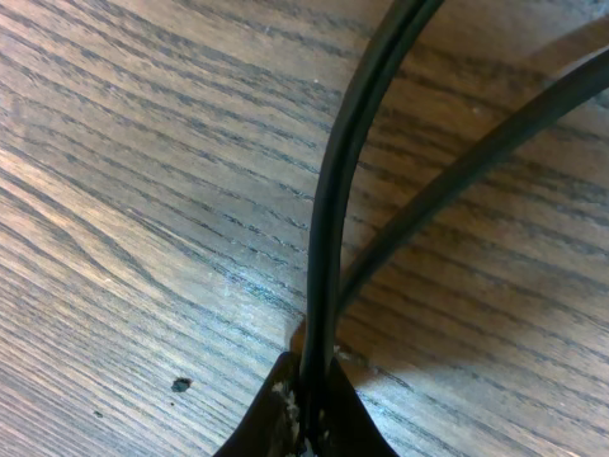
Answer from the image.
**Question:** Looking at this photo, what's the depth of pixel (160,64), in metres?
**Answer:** 0.079 metres.

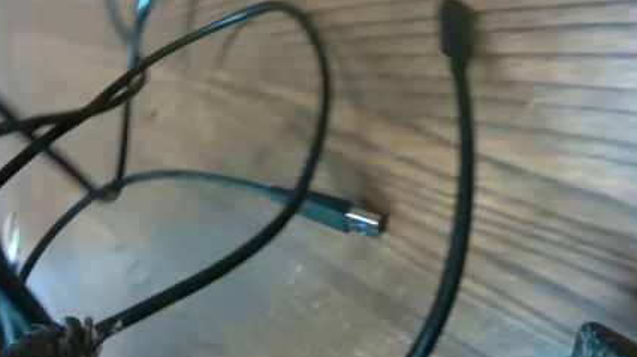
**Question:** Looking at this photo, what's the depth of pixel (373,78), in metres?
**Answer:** 0.193 metres.

